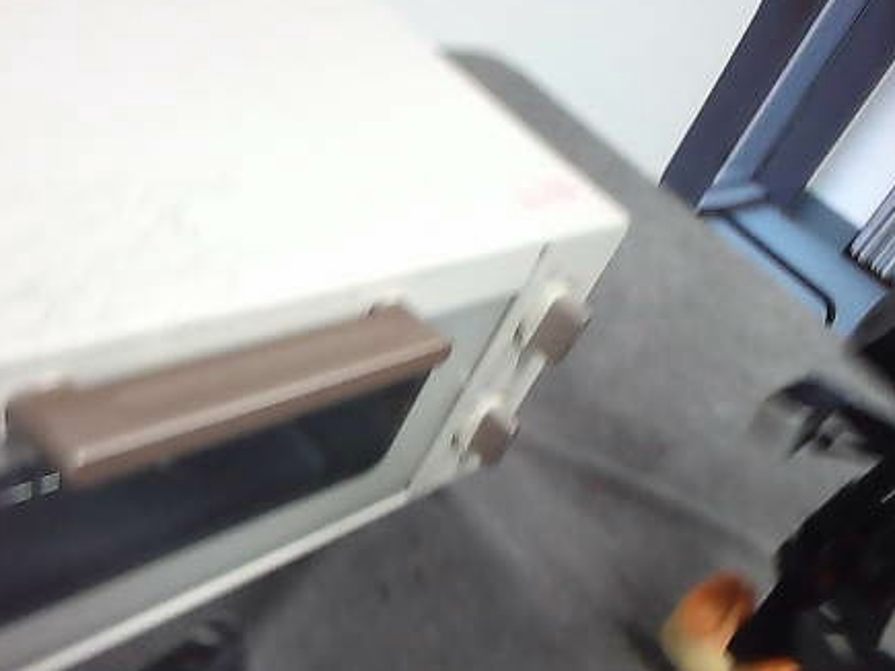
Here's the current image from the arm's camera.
How deep is the oven at (159, 171) relative to the fingertips, in the gripper's pointing direction? Answer: 194 millimetres
